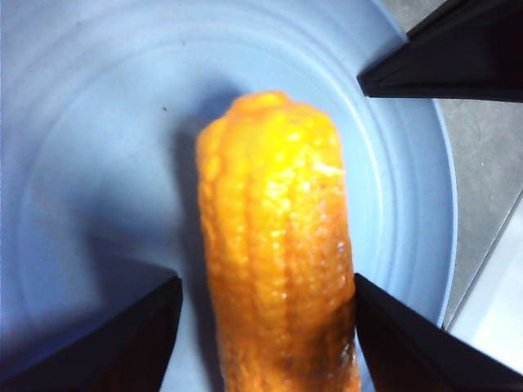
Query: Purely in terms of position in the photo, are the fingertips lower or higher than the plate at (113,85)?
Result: Lower
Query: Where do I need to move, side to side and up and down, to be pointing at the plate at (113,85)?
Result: Left: 5.4 centimetres; up: 6.2 centimetres
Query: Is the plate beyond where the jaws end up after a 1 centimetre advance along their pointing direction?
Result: Yep
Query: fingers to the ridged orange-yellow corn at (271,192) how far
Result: 4.0 centimetres
